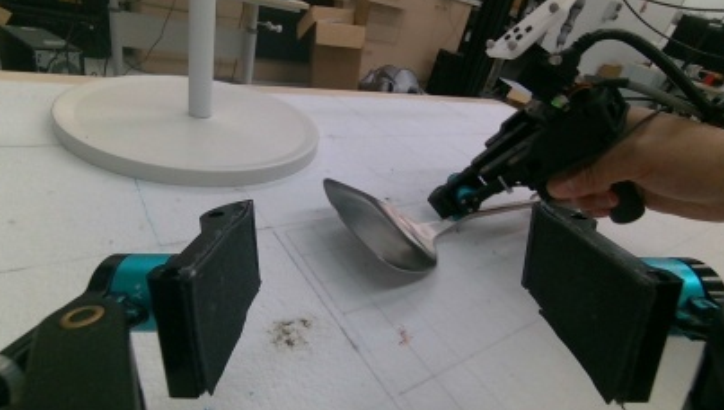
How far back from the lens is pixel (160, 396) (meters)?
Depth: 0.138 meters.
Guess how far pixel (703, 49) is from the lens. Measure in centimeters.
Maybe 313.3 centimeters.
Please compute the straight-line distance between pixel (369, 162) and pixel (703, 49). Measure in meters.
That's roughly 4.040 meters.
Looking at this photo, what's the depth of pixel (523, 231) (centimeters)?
32.7 centimeters.
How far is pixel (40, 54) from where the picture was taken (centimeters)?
I'd say 127.7 centimeters.
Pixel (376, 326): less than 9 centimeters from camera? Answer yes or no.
No
